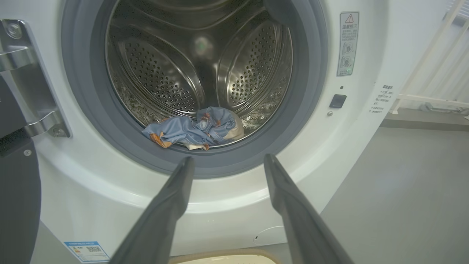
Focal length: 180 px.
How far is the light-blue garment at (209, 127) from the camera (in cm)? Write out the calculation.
Physical span ≈ 18.1 cm
Endpoints: (155, 142), (240, 119)
Apparent span = sqrt((240 - 155)^2 + (142 - 119)^2) = 88 px
Depth = focal length * physical span / apparent span = 180 * 18.1 / 88 = 37.0 cm
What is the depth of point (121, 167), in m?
0.283
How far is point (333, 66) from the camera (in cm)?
24.8
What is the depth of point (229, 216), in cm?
38.2
